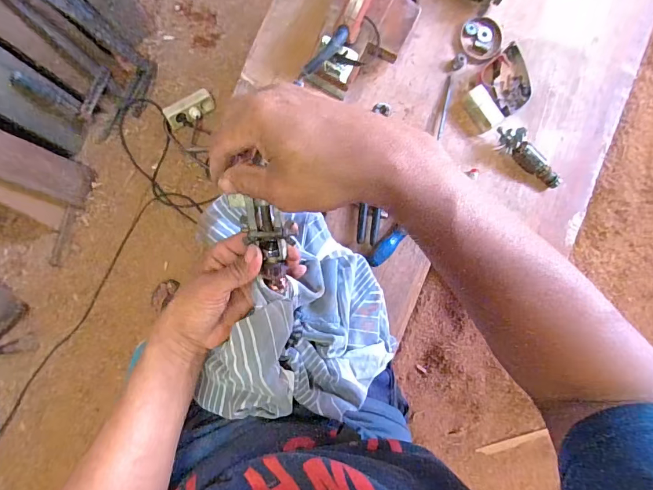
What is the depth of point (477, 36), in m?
0.666
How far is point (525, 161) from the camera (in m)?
0.644
